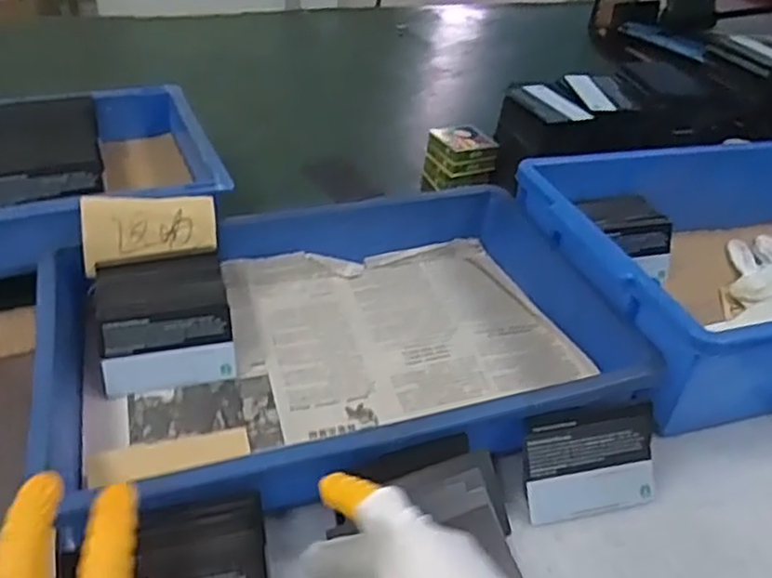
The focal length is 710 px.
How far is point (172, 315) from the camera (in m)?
0.478
